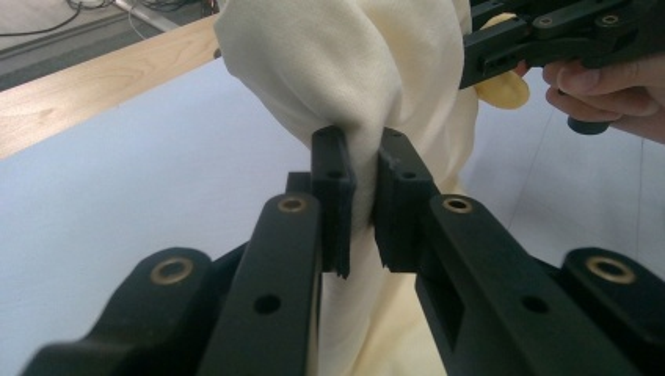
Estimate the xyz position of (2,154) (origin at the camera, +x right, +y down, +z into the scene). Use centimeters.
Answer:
(-23.8, -2.5, 24.4)

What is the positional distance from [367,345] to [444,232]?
0.419 feet

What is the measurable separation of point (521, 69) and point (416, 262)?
0.13 meters

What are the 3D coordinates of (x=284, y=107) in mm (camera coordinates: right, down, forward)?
(-16, -27, 113)

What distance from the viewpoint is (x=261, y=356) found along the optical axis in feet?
0.15

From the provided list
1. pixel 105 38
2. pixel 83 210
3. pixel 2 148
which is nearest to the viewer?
pixel 83 210

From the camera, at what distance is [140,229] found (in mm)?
208

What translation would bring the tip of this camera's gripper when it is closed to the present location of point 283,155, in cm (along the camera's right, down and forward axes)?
(-4.3, -2.1, 15.7)

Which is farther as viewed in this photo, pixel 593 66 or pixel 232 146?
pixel 232 146

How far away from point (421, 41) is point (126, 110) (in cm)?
24.5

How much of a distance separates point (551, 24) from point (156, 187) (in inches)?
9.36

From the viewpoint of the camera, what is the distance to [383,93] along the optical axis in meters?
0.10

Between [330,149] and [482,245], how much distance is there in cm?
4.7

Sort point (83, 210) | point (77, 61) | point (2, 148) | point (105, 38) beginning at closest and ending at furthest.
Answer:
point (83, 210) < point (2, 148) < point (77, 61) < point (105, 38)

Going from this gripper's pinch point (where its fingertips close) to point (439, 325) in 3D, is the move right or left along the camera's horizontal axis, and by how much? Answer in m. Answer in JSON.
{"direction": "right", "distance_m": 0.019}

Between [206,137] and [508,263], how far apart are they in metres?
0.25

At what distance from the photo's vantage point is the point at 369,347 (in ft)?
0.57

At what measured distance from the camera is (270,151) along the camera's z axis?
10.48 inches

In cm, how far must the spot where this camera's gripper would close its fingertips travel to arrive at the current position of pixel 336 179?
2.5

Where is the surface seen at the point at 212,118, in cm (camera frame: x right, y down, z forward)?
(-9.8, -5.7, 27.7)

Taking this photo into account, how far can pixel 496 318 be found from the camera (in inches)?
1.96

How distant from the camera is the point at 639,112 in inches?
7.62

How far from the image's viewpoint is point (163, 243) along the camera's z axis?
0.670 feet

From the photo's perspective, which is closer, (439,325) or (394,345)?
(439,325)

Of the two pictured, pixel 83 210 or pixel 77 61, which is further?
pixel 77 61

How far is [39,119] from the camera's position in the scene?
271mm

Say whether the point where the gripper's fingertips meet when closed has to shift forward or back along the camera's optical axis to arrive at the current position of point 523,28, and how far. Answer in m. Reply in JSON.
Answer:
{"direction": "forward", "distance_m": 0.039}
